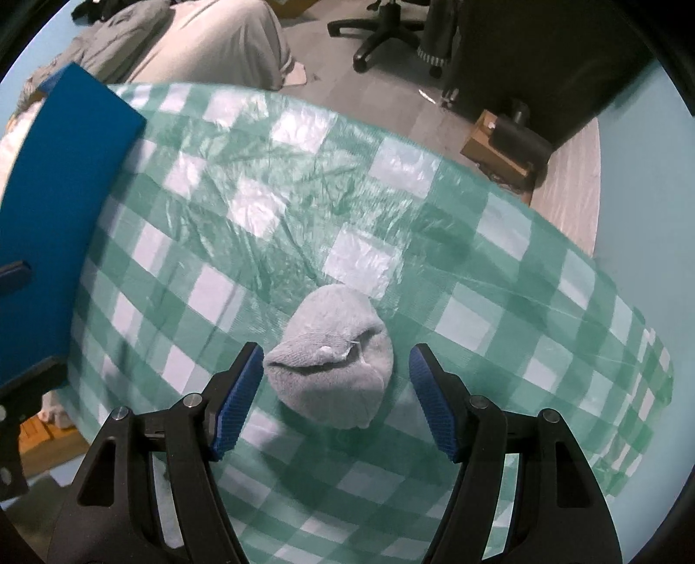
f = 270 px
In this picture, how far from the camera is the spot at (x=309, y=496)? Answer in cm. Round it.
Around 14 centimetres.
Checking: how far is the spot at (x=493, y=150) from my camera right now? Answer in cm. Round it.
Around 72 centimetres.
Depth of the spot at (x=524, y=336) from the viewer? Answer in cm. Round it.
Around 13 centimetres.
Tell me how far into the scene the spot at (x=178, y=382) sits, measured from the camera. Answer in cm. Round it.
Around 15 centimetres.
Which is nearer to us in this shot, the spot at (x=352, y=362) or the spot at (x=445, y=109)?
The spot at (x=352, y=362).
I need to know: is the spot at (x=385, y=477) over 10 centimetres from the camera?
Yes.
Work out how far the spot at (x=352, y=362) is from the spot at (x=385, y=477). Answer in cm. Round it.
Around 10 centimetres.
